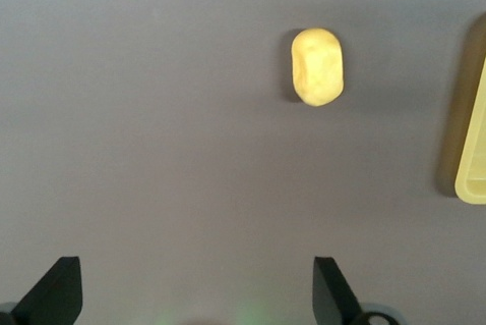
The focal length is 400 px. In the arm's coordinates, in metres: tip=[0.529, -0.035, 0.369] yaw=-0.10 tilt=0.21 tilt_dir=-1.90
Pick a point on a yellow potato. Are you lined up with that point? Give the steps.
Yellow potato: pixel (317, 70)
Where the gripper would land: (227, 102)
Offset right in the image ≈ 0.103 m
Offset up in the image ≈ 0.046 m
Image right, in the arm's axes = (cos(yaw), sin(yaw)) = (cos(-0.10), sin(-0.10)) = (0.995, -0.100)
Image up, in the arm's axes = (-sin(yaw), cos(yaw)) = (0.100, 0.995)
Move = offset right × image right + offset up × image up = 0.103 × (0.995, -0.100) + 0.046 × (0.100, 0.995) = (0.107, 0.035) m
New position = tip + move = (0.529, -0.035) + (0.107, 0.035) = (0.636, 0.000) m
Length of the move = √(0.107² + 0.035²) = 0.113 m
Lined up (within 0.02 m)? 0.113 ≥ 0.02, so no
